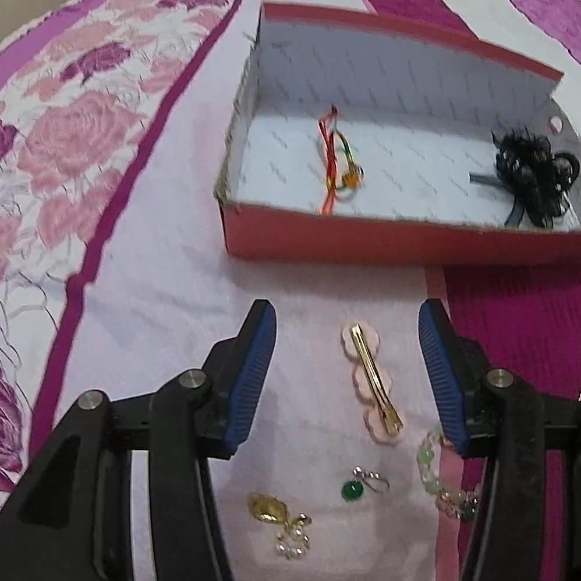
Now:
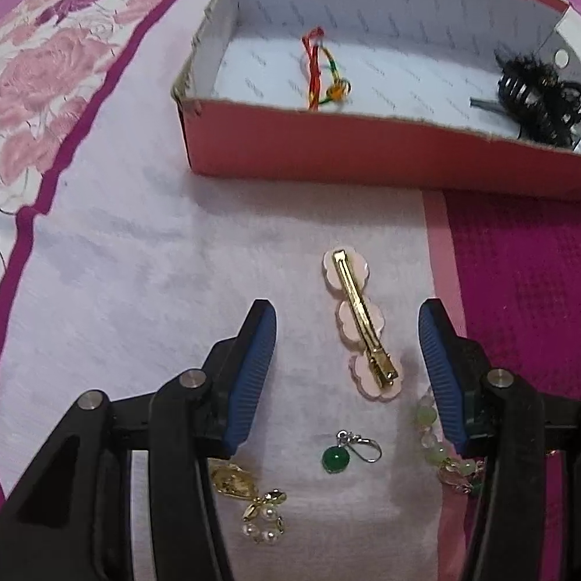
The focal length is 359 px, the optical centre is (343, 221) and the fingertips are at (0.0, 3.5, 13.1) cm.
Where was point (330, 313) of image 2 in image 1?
[348, 376]
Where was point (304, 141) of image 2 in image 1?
[326, 236]
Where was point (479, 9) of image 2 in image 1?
[480, 82]
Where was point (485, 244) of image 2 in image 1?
[478, 314]
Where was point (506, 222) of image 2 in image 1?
[498, 292]
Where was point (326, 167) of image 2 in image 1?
[344, 254]
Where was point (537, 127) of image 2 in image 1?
[529, 197]
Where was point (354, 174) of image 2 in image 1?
[367, 259]
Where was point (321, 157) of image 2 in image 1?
[340, 247]
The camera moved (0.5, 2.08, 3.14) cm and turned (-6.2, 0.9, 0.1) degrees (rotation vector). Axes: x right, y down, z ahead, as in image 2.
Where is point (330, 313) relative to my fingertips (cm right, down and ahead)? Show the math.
Match in image 1: (348, 376)
Lens distortion: too large to triangulate
Depth by eye ≈ 13.8 cm
Right of the camera ≈ -0.5 cm
Down from the camera ≈ 3.7 cm
Offset = (right, down, depth) − fingertips = (-0.5, 3.7, 13.8) − (0.0, 3.5, 13.1) = (-0.5, 0.2, 0.7) cm
Would closing now pinch that exact spot? maybe
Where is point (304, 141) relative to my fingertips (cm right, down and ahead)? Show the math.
Match in image 1: (326, 236)
Lens distortion: small
Corrected for the turn = (326, 236) rotated by (6.2, -0.9, -0.1) degrees = (320, 197)
Parallax in y = 197 − 141 = 56 px
Pixels from centre = 197 − 221 = -24 px
Depth = (focal length × move down − pixels from centre × move ahead) ÷ parallax = (359 × 2.08 − (-24) × 3.14) ÷ 56 = (746.72 − (-75.36)) ÷ 56 = 822.08 ÷ 56 = 14.7 cm
Right of the camera = (x − centre x) × depth ÷ focal length = (304 − 343) × 14.7 ÷ 359 = -1.6 cm
Down from the camera = (y − centre y) × depth ÷ focal length = (141 − 221) × 14.7 ÷ 359 = -3.3 cm
Offset = (right, down, depth) − fingertips = (-1.6, -3.3, 14.7) − (0.0, 3.5, 13.1) = (-1.6, -6.8, 1.6) cm
Would closing now pinch that exact spot? no
